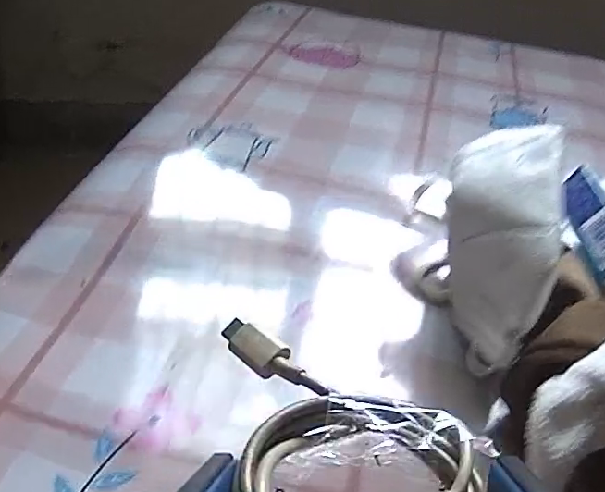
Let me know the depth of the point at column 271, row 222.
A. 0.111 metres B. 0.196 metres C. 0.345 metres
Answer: C. 0.345 metres
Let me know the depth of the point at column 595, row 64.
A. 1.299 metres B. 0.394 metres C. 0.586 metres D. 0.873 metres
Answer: C. 0.586 metres
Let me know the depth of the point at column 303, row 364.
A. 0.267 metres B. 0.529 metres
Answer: A. 0.267 metres
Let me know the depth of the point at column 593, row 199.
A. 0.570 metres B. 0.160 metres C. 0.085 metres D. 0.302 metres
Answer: D. 0.302 metres
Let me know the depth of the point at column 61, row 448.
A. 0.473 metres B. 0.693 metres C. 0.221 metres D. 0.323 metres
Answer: C. 0.221 metres
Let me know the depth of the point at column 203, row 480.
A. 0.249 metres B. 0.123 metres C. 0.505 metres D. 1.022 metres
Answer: B. 0.123 metres
